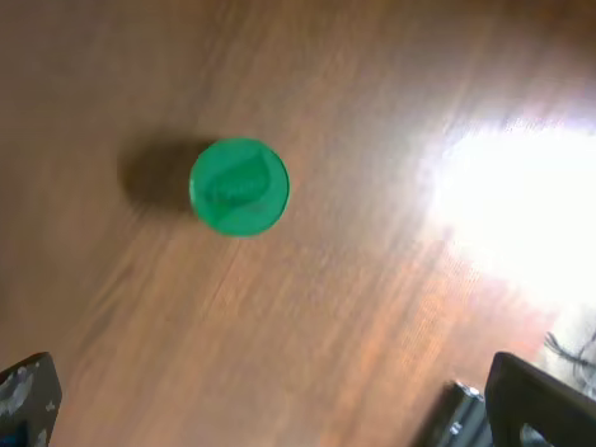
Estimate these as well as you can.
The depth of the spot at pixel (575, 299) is 0.401 m.
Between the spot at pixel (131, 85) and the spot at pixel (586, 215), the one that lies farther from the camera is the spot at pixel (586, 215).
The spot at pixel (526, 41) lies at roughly 0.358 m from the camera.
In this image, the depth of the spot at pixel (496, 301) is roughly 0.392 m.
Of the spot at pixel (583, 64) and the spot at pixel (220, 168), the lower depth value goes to the spot at pixel (220, 168).
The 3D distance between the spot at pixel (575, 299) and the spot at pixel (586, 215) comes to 0.080 m.
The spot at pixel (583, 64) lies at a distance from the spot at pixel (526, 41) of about 0.056 m.
